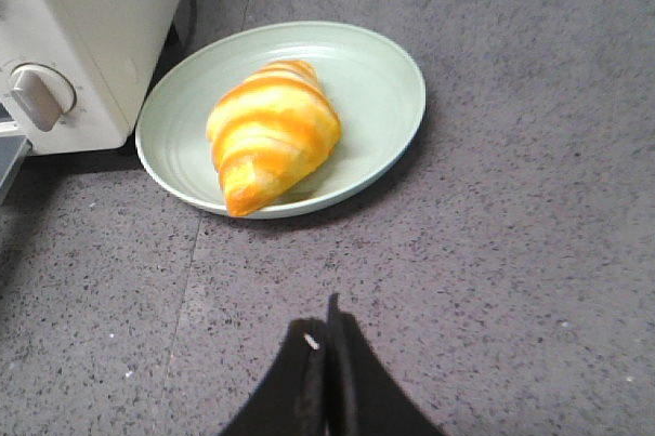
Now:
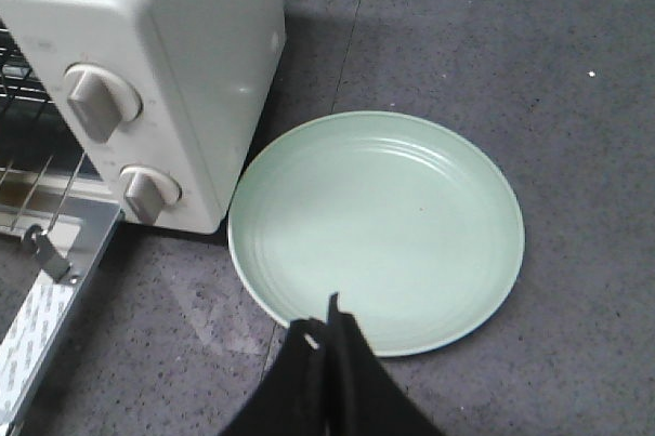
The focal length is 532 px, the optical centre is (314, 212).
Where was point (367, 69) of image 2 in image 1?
[268, 9]
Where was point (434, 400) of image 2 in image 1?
[365, 246]
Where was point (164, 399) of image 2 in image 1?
[91, 307]
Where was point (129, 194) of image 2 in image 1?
[16, 89]
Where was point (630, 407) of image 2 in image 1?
[560, 208]
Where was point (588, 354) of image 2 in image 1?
[510, 176]
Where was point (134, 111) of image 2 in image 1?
out of view
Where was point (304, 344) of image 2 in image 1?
on the gripper
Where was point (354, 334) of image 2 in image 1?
on the gripper
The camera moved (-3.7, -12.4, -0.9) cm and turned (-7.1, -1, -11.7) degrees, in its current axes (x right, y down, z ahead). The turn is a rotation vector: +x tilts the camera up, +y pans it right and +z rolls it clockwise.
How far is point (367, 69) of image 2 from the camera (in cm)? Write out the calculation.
In image 1: (268, 9)
Lens distortion: small
Corrected for the turn = (268, 9) rotated by (7.1, 1, 11.7) degrees = (326, -75)
Disparity in y = -75 - 69 = -144 px
Pixels from centre = -75 - 212 = -287 px
Depth = (focal length × move down - pixels from centre × move ahead) / disparity = (532 × (-12.4) - (-287) × (-0.9)) / (-144) = (-6596.8 - 258.3) / (-144) = -6855.1 / (-144) = 47.6 cm
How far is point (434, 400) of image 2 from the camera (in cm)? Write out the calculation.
In image 1: (365, 246)
Lens distortion: small
Corrected for the turn = (365, 246) rotated by (7.1, 1, 11.7) degrees = (373, 191)
Disparity in y = 191 - 400 = -209 px
Pixels from centre = 191 - 212 = -21 px
Depth = (focal length × move down - pixels from centre × move ahead) / disparity = (532 × (-12.4) - (-21) × (-0.9)) / (-209) = (-6596.8 - 18.9) / (-209) = -6615.7 / (-209) = 31.7 cm
